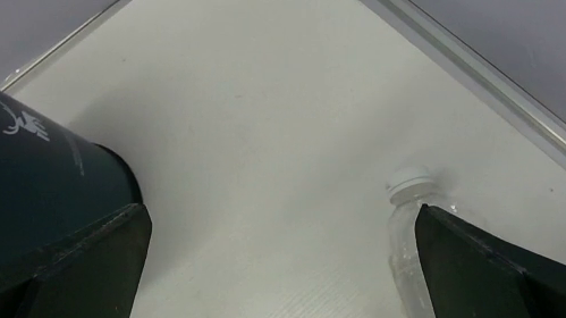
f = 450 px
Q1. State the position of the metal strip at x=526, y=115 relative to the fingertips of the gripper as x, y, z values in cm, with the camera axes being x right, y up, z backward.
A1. [23.8, 5.7, -27.9]

